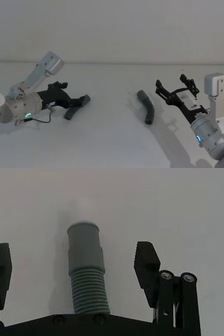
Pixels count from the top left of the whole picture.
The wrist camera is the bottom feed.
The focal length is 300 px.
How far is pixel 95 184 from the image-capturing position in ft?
0.923

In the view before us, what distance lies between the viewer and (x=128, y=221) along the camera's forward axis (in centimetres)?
26.4

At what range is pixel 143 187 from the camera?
0.281 meters

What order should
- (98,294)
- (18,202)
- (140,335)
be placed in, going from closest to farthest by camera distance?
(140,335)
(98,294)
(18,202)

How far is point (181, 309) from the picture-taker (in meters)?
0.141

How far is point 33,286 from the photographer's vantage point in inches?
9.25

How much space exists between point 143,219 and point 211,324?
0.319 feet

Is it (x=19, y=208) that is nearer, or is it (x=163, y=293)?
(x=163, y=293)

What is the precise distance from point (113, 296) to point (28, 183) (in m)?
0.140

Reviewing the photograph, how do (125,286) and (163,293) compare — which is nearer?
(163,293)

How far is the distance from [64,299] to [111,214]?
8.7 centimetres

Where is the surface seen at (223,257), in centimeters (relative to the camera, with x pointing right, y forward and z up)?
(8.7, 25.2, -0.3)

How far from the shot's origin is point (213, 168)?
29.3 centimetres

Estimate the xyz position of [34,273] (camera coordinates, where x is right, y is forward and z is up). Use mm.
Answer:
(-64, 240, -18)

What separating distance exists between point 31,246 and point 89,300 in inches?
3.40

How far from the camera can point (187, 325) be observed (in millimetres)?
131

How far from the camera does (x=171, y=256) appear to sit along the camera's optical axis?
0.251 meters
